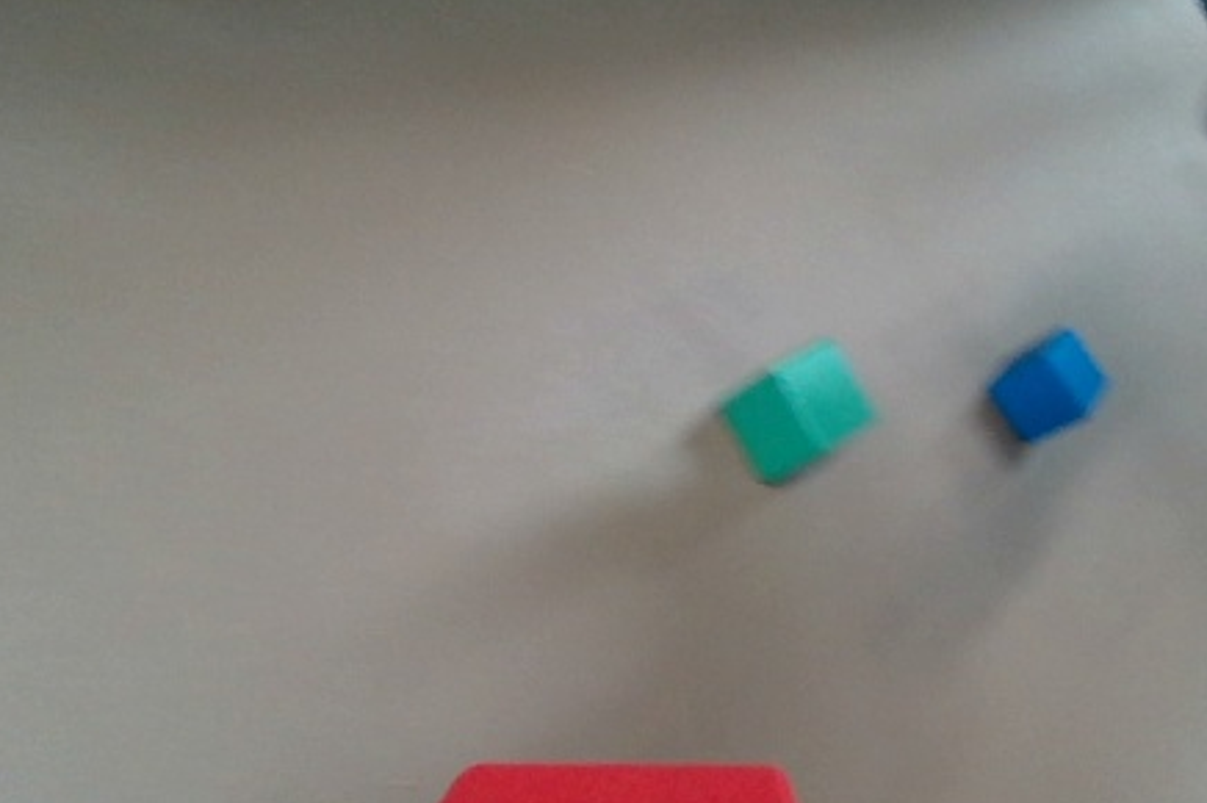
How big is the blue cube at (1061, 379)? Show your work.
Physical size ~ 7.1 cm
Opposite edges: (1002, 419), (1094, 358)
Size in pixels = sqrt((1094 - 1002)**2 + (419 - 358)**2) = 110 px
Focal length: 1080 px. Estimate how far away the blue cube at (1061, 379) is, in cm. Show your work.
Depth = focal length * physical size / size in pixels = 1080 * 7.1 / 110 = 69.7 cm
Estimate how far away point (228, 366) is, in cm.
41.7
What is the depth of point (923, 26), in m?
0.845
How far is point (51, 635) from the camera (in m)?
0.348
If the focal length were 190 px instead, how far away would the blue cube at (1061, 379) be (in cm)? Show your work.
Depth = focal length * physical size / size in pixels = 190 * 7.1 / 110 = 12.3 cm
